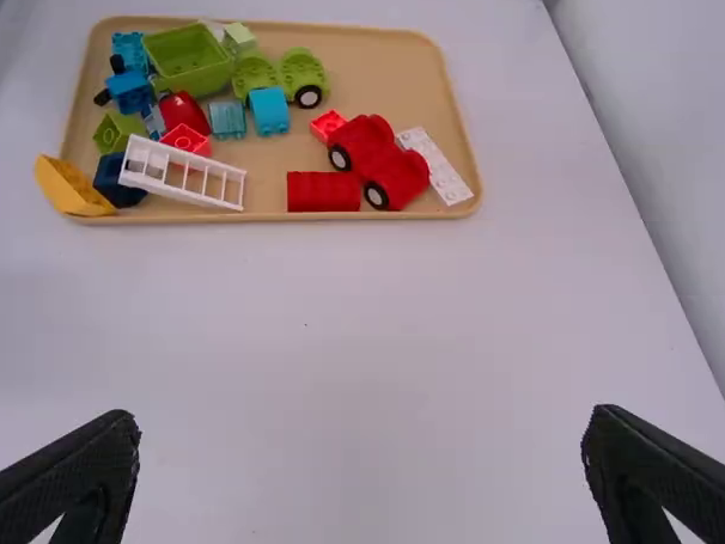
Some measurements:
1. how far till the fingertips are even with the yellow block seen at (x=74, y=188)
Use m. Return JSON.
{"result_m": 0.27}
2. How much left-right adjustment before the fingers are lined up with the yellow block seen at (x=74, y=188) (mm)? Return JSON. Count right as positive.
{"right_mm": -221}
